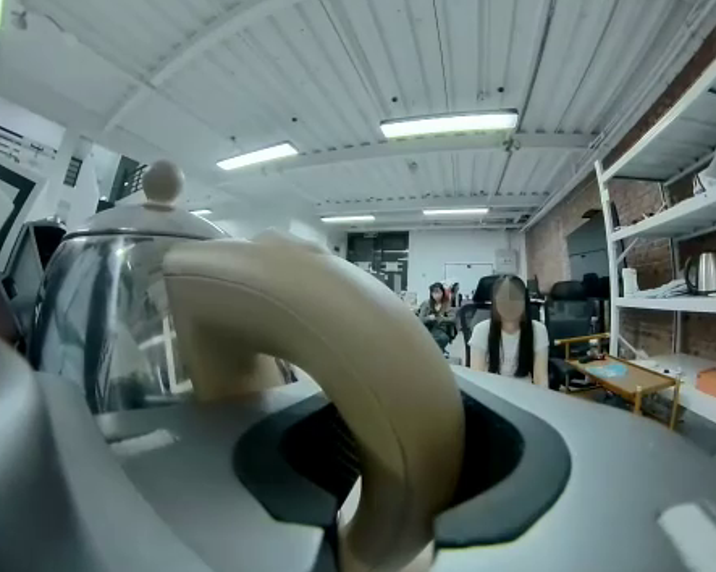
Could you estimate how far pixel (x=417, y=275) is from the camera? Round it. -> Pixel (x=417, y=275) sits about 446 centimetres away.
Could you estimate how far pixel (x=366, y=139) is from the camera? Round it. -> Pixel (x=366, y=139) sits about 262 centimetres away.
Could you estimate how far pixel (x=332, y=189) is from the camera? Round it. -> Pixel (x=332, y=189) sits about 436 centimetres away.
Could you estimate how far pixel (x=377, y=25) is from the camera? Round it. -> Pixel (x=377, y=25) sits about 113 centimetres away.
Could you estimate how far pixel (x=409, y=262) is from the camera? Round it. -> Pixel (x=409, y=262) sits about 452 centimetres away.
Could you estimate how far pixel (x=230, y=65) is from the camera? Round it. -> Pixel (x=230, y=65) sits about 155 centimetres away.
